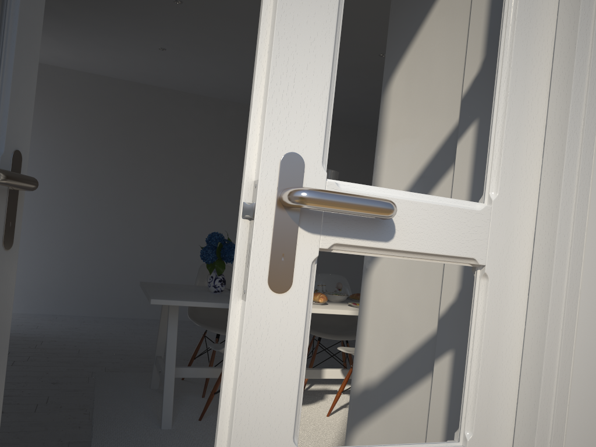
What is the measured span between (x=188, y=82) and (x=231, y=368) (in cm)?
510

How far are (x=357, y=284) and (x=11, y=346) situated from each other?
13.2 feet

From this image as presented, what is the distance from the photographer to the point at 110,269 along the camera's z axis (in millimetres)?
5590

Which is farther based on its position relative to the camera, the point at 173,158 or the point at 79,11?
the point at 173,158

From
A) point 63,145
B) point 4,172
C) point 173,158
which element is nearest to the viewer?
point 4,172

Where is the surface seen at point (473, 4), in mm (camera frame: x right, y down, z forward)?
(449, -611, 1320)

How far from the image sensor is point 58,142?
5369 mm

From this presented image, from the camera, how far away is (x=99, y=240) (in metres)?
5.54

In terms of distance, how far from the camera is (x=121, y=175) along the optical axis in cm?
560

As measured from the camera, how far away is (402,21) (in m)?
1.73

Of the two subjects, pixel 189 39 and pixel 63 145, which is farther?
pixel 63 145

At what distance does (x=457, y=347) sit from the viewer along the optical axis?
125cm

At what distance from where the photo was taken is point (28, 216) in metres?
5.29

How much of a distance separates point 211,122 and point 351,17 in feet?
9.09

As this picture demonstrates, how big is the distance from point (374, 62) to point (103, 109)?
2.97 meters

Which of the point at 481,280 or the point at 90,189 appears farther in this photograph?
the point at 90,189

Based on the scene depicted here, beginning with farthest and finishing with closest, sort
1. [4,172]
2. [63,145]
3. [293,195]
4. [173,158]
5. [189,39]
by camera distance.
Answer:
1. [173,158]
2. [63,145]
3. [189,39]
4. [4,172]
5. [293,195]

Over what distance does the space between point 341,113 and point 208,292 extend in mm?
3641

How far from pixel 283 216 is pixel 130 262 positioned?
5200mm

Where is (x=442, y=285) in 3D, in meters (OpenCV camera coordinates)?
(0.39, 0.11, 1.39)

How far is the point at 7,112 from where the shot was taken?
1.07 meters

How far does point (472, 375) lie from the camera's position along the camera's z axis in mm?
943

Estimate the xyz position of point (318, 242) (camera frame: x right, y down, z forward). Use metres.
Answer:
(0.03, 0.00, 0.82)
